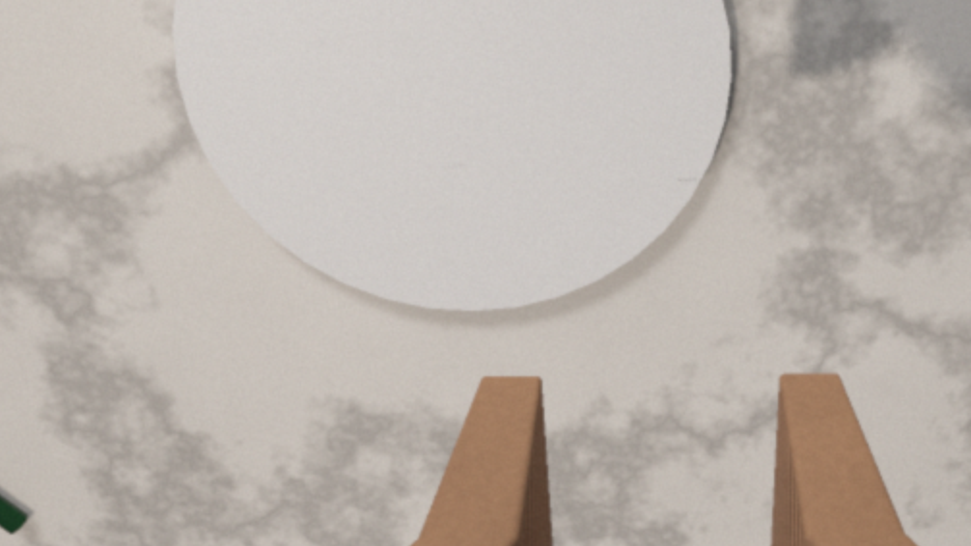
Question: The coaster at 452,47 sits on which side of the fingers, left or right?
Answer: left

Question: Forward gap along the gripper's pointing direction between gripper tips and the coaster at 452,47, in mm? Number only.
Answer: 92

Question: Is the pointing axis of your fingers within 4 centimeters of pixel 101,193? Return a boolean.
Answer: false

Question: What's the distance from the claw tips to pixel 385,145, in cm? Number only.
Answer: 10.1

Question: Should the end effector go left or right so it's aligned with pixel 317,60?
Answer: left

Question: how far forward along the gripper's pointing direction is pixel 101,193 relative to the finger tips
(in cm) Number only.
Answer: 9.3

